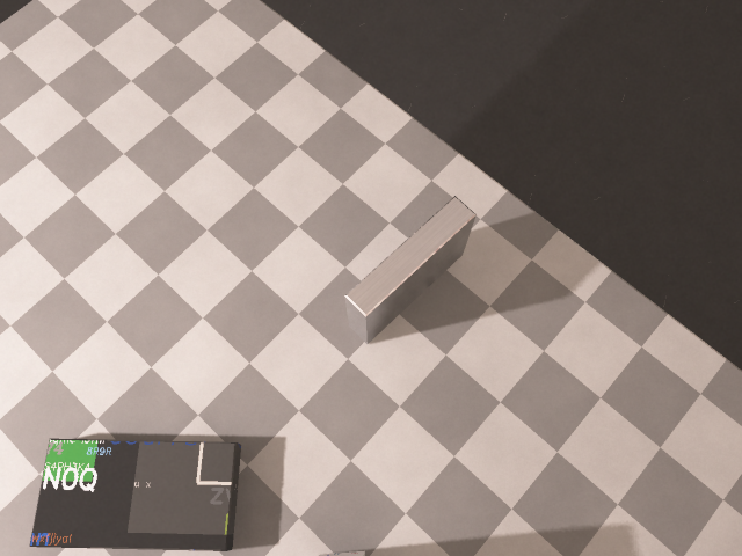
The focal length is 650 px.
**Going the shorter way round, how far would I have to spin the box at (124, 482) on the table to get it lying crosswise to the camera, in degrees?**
1

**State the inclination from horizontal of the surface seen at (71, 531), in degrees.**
0

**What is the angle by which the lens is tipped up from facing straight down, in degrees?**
20

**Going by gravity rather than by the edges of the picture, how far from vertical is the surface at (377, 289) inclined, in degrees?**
90

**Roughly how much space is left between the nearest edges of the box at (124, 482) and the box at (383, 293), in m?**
0.095

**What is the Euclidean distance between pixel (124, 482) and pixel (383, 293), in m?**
0.177

